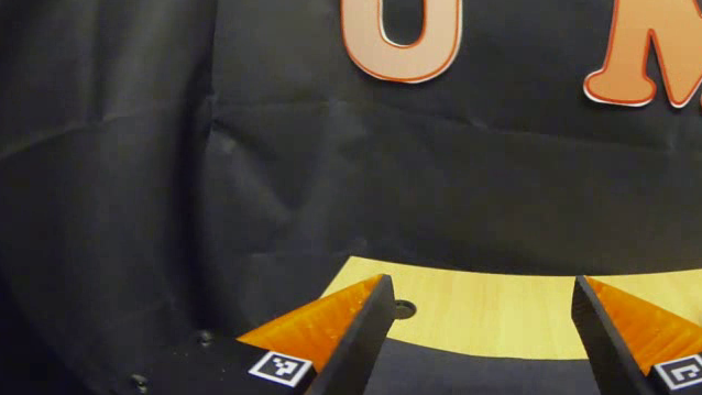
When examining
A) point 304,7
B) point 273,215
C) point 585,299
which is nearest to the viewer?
point 585,299

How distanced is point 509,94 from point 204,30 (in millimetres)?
713

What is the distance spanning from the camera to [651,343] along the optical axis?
0.073m

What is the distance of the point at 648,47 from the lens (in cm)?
37.2

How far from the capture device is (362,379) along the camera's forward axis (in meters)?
0.117

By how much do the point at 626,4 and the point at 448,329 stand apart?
71.2 cm

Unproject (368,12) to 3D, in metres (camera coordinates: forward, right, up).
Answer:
(0.620, 0.008, 0.410)

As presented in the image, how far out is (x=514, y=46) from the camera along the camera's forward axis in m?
0.503

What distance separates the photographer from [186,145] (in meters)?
0.773

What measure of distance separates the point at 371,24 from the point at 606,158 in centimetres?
55.1

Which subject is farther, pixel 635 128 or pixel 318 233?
pixel 318 233

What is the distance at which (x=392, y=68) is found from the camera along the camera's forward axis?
64.1cm

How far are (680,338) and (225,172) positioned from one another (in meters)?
0.894

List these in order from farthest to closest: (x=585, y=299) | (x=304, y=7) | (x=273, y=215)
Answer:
(x=273, y=215) > (x=304, y=7) > (x=585, y=299)

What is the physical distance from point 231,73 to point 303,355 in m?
0.811

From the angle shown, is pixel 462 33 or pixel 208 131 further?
pixel 208 131

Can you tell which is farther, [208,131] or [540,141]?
[208,131]

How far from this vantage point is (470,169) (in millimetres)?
653

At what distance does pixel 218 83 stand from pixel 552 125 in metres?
0.756

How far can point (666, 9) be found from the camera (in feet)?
1.046

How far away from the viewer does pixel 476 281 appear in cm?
68.3

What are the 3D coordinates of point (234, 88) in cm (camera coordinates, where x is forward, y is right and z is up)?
(77.8, -29.4, 26.5)

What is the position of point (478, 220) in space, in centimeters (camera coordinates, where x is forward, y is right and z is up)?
(69.9, 25.9, -5.9)
